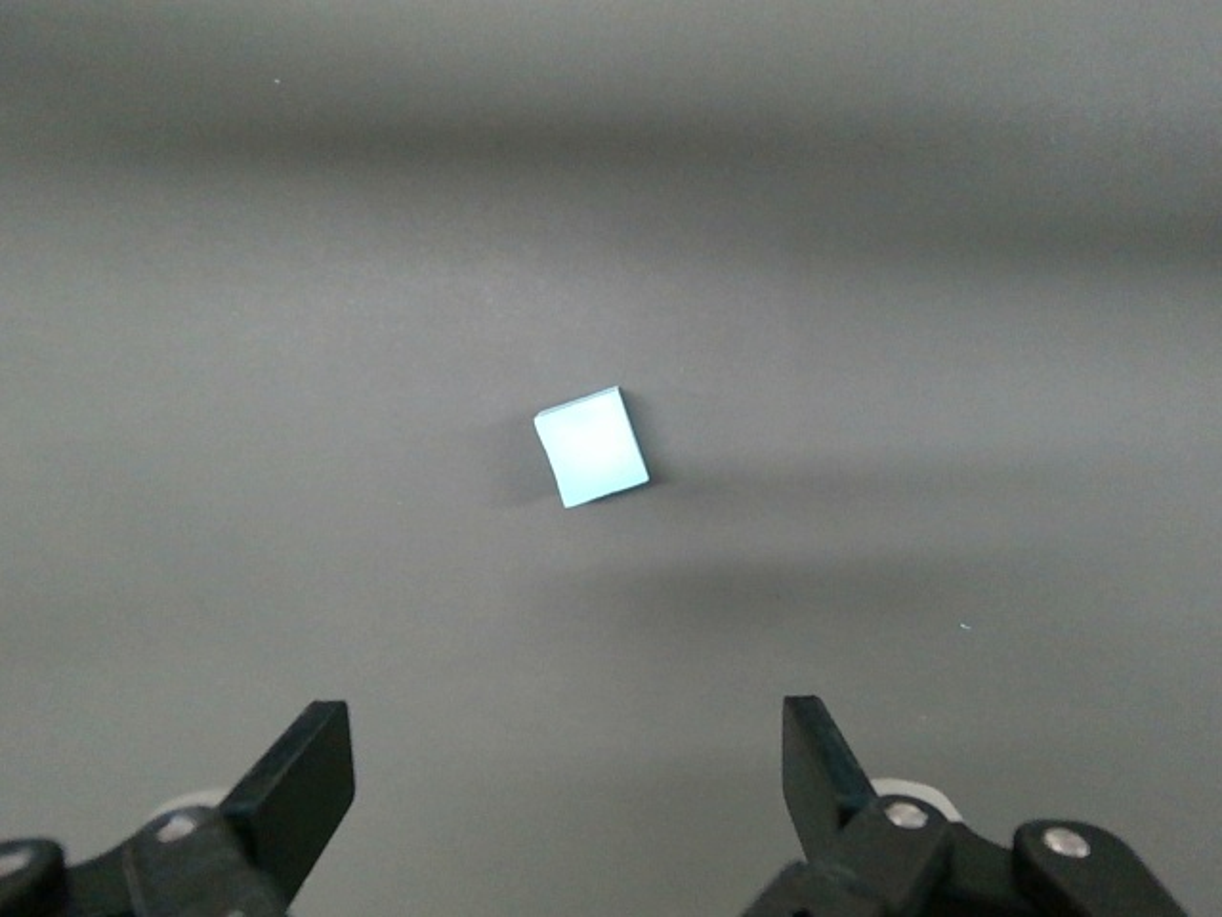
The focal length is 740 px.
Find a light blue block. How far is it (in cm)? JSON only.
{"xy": [587, 438], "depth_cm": 47.6}
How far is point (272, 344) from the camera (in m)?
0.518
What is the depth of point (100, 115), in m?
0.493
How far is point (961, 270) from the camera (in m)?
0.518
